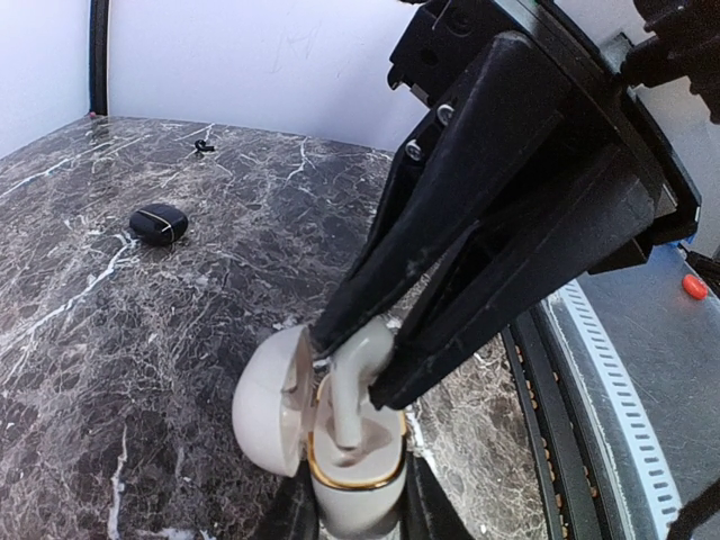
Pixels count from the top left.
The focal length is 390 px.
Distance of the white earbud at column 351, row 388 from the lens? (Unit: metres) Roughly is fine.
0.08 metres.
Is the camera more than 0.04 metres away from the charging case at column 354, row 478? (yes/no)
Yes.
How far from the camera would you say the case lid at column 272, row 398 is? (Unit: metres) Roughly is fine.
0.07 metres.
I'm wondering how far the surface at column 162, row 28 is from the case lid at column 272, row 398. (Unit: metres) Roughly is fine.
0.80 metres.
